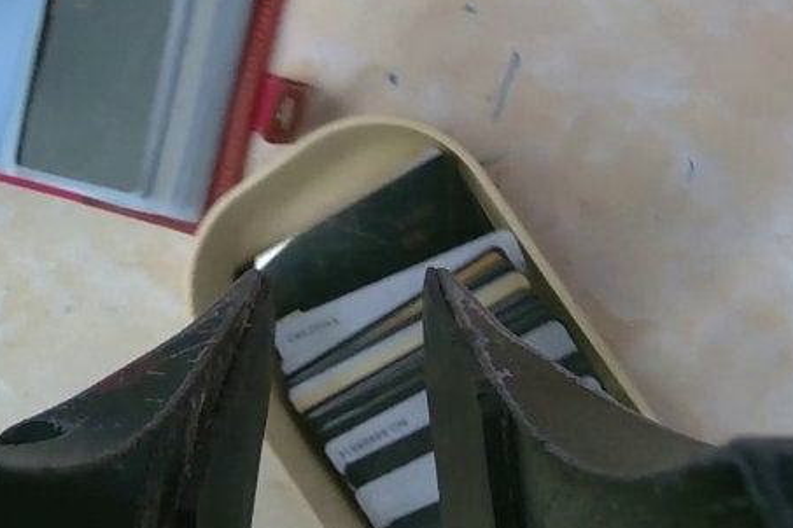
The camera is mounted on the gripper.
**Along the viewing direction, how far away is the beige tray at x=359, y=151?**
I'd say 25.0 centimetres.

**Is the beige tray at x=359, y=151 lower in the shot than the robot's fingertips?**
No.

